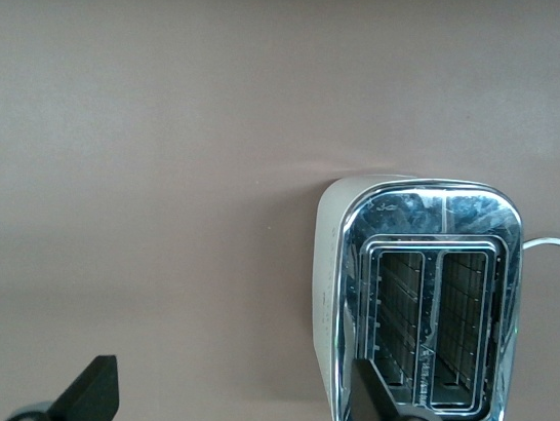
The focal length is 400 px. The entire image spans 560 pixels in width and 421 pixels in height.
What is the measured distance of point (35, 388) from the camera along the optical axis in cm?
51.2

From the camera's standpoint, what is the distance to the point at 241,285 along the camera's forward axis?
507 mm

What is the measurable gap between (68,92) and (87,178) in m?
0.104

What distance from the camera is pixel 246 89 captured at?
480 mm

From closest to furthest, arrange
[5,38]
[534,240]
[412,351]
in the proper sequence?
[412,351] < [5,38] < [534,240]

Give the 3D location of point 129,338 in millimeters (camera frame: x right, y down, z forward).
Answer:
(-198, 168, 509)

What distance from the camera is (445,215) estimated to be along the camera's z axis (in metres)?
0.318

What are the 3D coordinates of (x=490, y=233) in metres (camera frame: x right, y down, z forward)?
(0.168, 0.019, 0.321)

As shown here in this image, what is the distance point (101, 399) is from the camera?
0.130m

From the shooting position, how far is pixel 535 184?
19.94 inches

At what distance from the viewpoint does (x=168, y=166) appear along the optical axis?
48.7cm

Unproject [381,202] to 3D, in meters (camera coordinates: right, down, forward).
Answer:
(0.080, -0.006, 0.318)

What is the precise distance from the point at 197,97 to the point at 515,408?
586 millimetres

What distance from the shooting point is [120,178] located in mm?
486

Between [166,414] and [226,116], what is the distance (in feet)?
1.322

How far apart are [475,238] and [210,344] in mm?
350

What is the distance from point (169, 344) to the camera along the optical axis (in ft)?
1.682

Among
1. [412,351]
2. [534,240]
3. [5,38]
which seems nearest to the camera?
[412,351]

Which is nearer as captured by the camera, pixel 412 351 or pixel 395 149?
pixel 412 351

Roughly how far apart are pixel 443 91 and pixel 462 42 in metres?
0.060

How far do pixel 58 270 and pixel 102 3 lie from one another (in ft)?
1.087

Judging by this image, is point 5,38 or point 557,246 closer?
point 5,38
